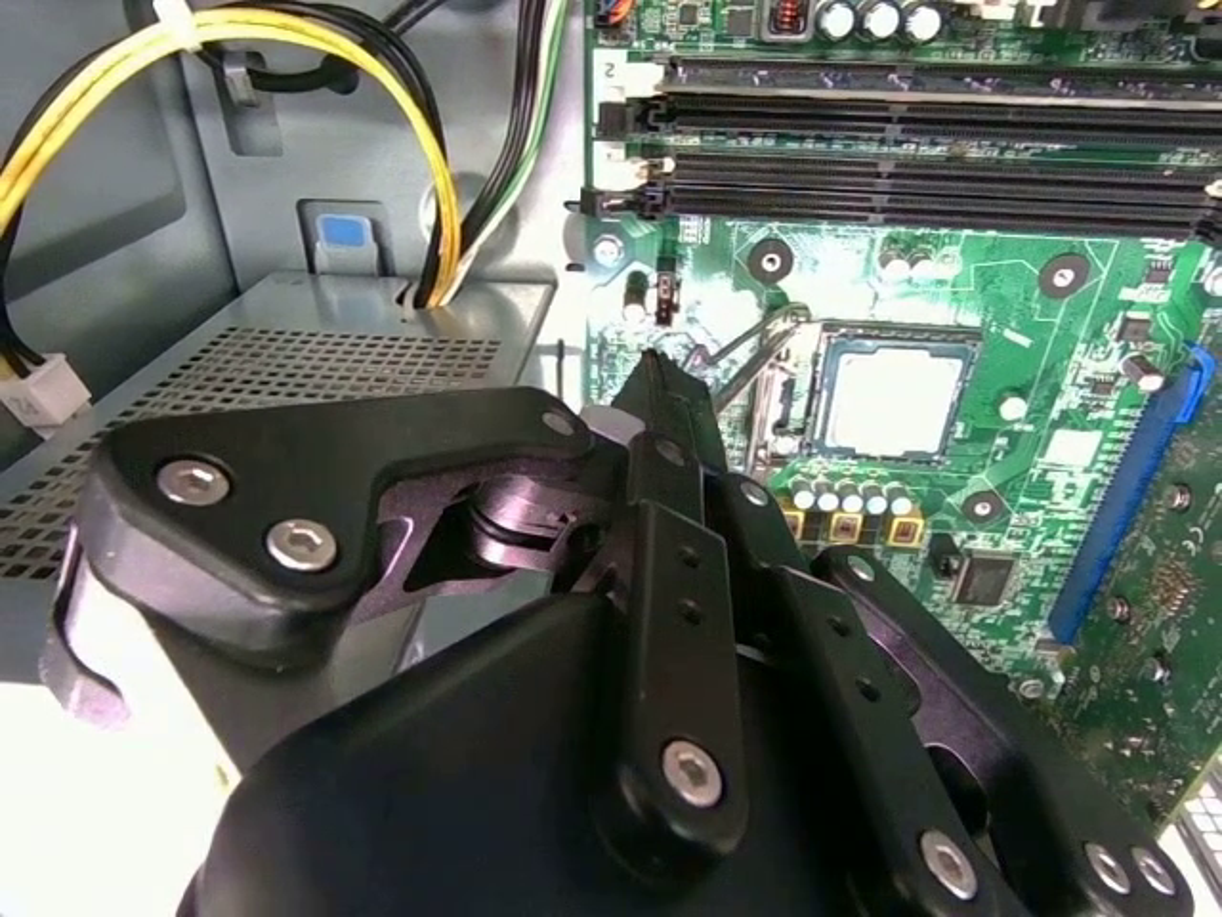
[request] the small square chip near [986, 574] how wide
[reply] 0.6 inches
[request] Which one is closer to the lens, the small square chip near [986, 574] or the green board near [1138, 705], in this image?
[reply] the green board
